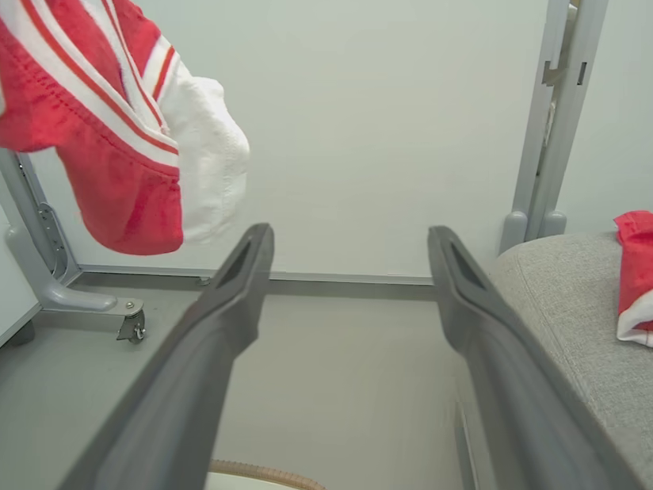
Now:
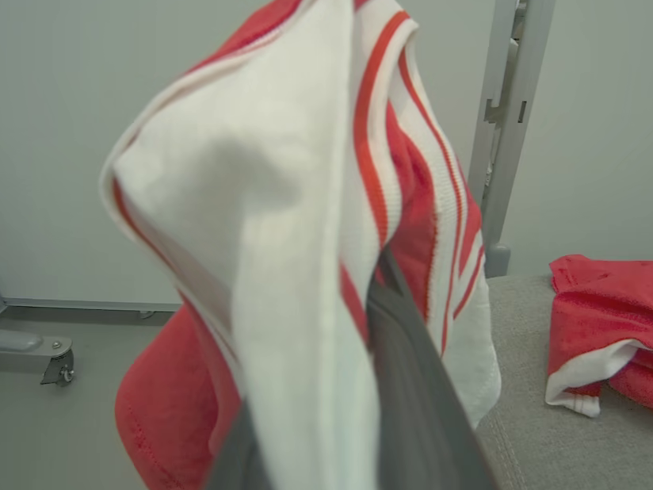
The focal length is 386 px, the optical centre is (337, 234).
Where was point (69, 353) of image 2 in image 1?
[140, 313]
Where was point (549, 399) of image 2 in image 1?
[621, 334]
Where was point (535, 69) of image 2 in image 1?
[598, 27]
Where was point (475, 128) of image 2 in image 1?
[533, 91]
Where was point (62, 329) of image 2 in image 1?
[132, 293]
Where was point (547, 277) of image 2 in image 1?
[612, 233]
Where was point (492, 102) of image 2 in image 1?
[550, 64]
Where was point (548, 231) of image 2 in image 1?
[608, 198]
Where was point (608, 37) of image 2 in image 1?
out of view
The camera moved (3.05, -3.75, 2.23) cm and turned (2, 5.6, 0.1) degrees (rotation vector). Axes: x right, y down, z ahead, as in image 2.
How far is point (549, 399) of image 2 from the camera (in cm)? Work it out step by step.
Same point in image 1: (621, 334)
Lens distortion: too large to triangulate
Estimated depth: about 29.7 cm
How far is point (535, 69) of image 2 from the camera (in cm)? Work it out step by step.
Same point in image 1: (598, 27)
Lens distortion: too large to triangulate
Estimated depth: about 60.1 cm
